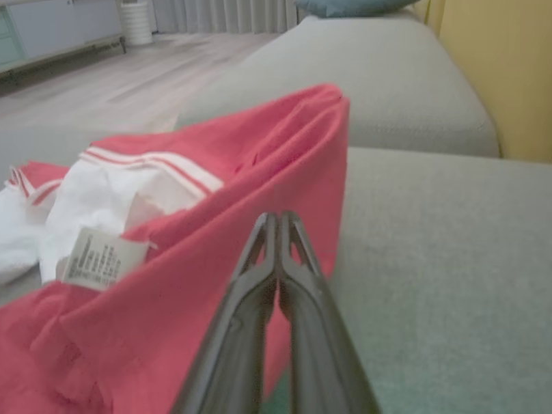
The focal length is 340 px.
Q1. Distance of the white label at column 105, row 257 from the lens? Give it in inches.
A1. About 5.6 inches.

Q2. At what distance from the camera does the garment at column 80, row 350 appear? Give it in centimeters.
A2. About 13.9 centimeters.

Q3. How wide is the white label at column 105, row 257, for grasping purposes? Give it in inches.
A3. About 1.1 inches.

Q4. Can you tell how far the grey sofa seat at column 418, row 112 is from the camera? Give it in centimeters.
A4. About 52.0 centimeters.

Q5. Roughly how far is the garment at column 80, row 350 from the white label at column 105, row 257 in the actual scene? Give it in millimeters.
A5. About 39 millimeters.

